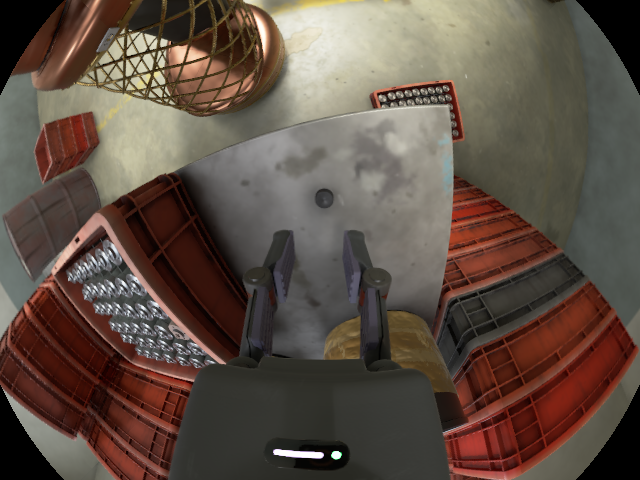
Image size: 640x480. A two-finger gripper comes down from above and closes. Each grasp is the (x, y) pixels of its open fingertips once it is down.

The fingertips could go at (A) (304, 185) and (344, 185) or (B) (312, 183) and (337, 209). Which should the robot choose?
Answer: B

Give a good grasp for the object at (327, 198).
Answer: [[304, 196], [343, 197]]

